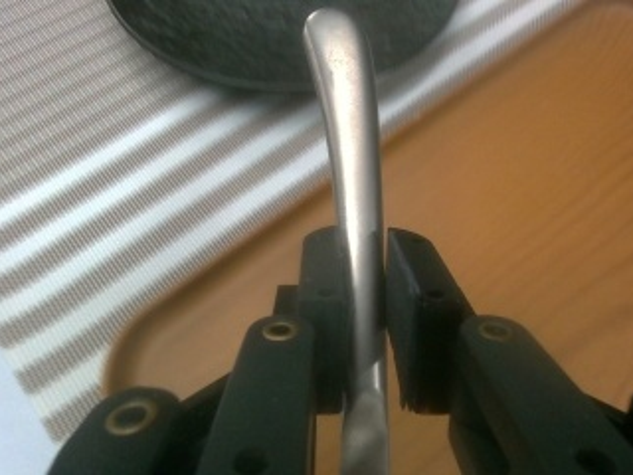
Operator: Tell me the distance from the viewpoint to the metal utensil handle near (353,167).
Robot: 9.7 cm
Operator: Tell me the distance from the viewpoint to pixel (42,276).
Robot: 19.1 cm
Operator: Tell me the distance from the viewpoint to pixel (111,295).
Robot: 18.9 cm
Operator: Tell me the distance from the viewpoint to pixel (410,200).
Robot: 21.0 cm
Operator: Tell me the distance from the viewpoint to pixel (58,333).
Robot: 18.2 cm
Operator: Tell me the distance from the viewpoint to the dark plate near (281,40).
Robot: 23.7 cm
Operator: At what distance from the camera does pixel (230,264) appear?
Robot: 19.0 cm
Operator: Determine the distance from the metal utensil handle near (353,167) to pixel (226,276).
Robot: 11.0 cm
